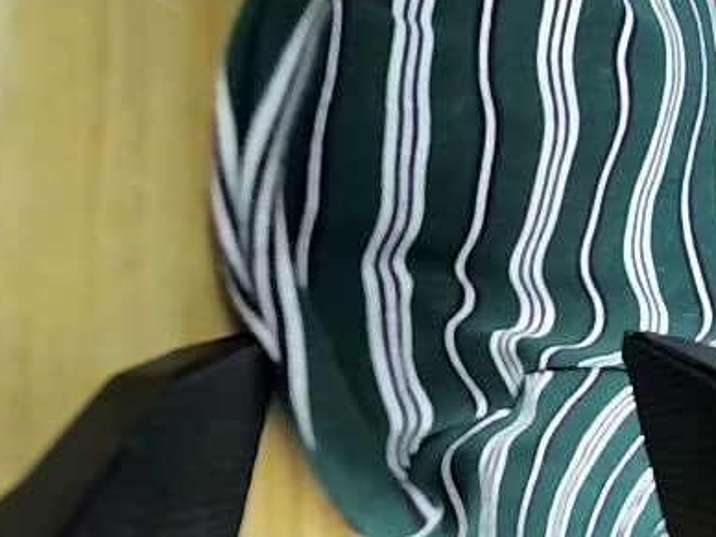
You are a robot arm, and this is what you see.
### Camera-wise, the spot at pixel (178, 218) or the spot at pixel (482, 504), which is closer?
the spot at pixel (178, 218)

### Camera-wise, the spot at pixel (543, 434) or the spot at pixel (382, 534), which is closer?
the spot at pixel (382, 534)

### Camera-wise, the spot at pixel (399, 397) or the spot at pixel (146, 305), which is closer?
the spot at pixel (146, 305)

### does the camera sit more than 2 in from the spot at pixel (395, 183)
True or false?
true

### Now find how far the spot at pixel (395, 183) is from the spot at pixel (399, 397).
around 1.8 in

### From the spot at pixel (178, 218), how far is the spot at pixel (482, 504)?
around 4.0 in

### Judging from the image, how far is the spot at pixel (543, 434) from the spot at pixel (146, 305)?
around 4.4 in

